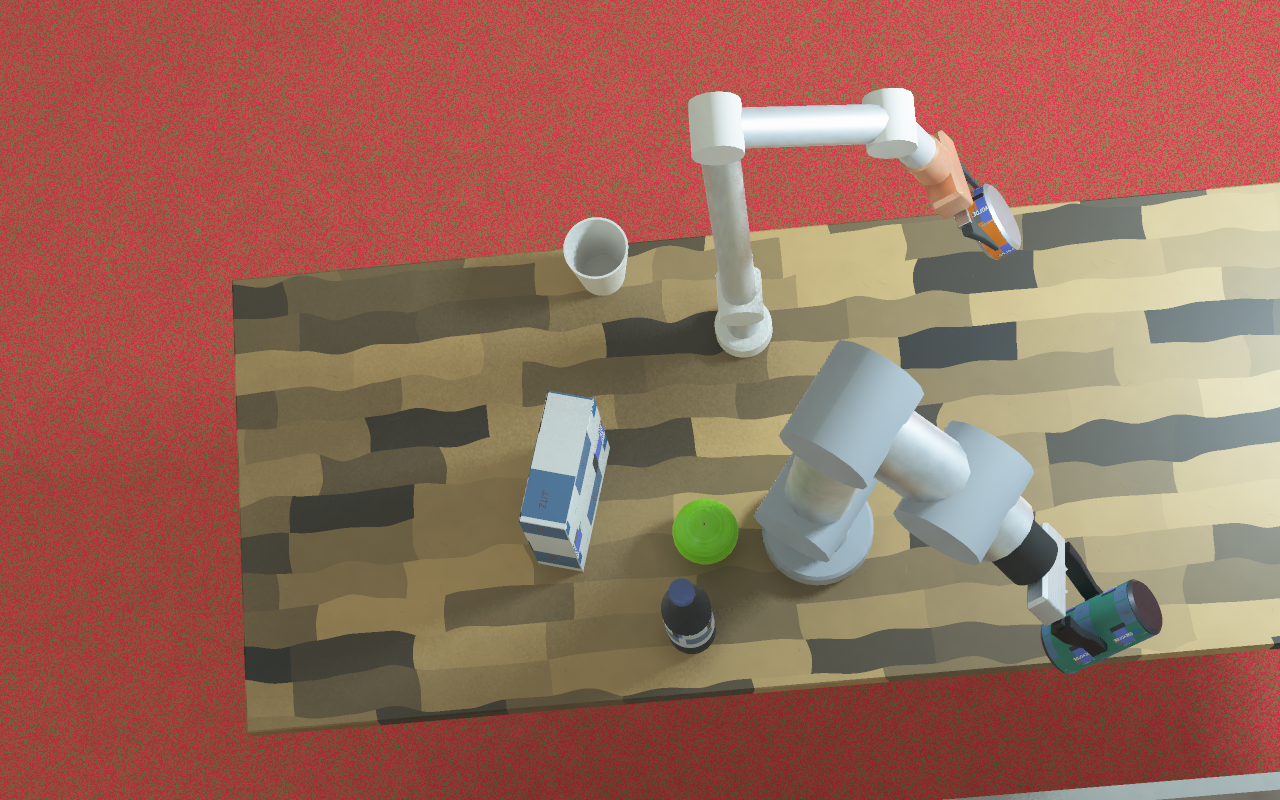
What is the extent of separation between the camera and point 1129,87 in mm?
4342

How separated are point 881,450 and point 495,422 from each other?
83.1cm

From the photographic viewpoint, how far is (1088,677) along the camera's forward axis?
4089 mm

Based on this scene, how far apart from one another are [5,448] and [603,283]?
126.0cm

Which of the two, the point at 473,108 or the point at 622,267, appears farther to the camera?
the point at 473,108

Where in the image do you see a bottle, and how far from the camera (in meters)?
(688,617), 3.277 meters

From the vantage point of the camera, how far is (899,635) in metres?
3.42

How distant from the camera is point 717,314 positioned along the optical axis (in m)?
3.52

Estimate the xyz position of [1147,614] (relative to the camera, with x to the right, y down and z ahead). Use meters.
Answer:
(0.553, 0.234, 3.020)

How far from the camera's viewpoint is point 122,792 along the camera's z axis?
414.5cm

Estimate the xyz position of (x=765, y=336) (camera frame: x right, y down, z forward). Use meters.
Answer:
(0.159, -0.080, 3.507)

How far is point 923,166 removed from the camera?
3.04 m

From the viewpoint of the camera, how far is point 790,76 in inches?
172.77

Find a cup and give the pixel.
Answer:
(597,254)

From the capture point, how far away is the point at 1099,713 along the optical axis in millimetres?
4073

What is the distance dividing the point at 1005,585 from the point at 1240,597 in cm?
28.7

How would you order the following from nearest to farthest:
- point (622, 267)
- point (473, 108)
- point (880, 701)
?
point (622, 267), point (880, 701), point (473, 108)

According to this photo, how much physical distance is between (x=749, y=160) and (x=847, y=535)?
42.72 inches

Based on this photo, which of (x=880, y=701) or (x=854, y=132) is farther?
(x=880, y=701)
